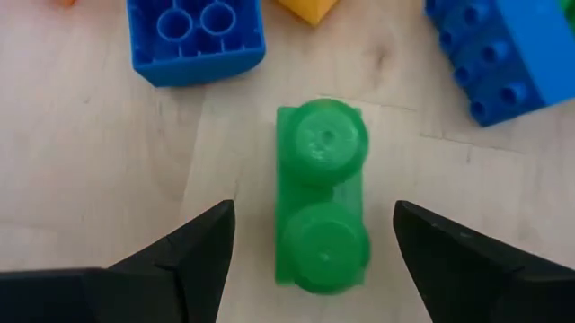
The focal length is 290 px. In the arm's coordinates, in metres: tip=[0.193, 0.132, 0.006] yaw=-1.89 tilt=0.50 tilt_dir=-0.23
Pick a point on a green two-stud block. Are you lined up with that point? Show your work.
Green two-stud block: at (321, 208)
Where the gripper would land: (317, 212)
Offset right in the picture ≈ -0.001 m
Offset up in the picture ≈ 0.002 m
Picture right, in the arm's axes = (cos(yaw), sin(yaw)) = (cos(-1.89), sin(-1.89)) = (-0.314, -0.949)
Picture up, in the arm's axes = (-sin(yaw), cos(yaw)) = (0.949, -0.314)
Move = offset right × picture right + offset up × picture up = -0.001 × (-0.314, -0.949) + 0.002 × (0.949, -0.314) = (0.002, 0.000) m
Target = tip + move = (0.193, 0.132) + (0.002, 0.000) = (0.195, 0.132) m
Distance to move = √(0.002² + 0.000²) = 0.002 m
Lined up (within 0.02 m)? 0.002 < 0.02, so yes
